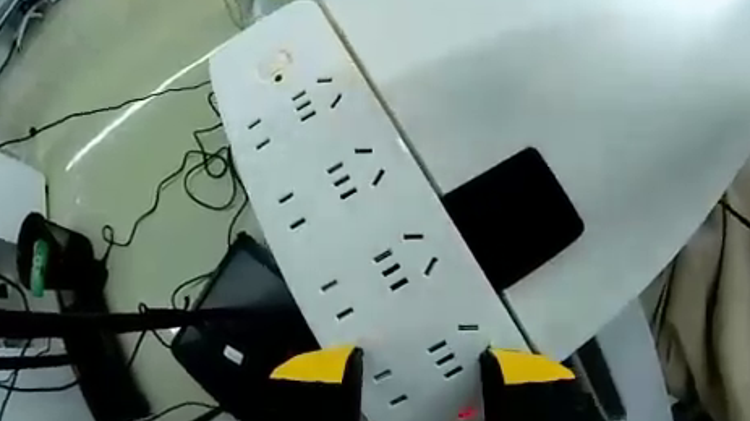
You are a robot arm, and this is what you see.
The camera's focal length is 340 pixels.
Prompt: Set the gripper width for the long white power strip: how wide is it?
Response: 72 mm

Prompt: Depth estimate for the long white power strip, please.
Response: 135 mm

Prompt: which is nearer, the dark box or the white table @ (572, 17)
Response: the white table

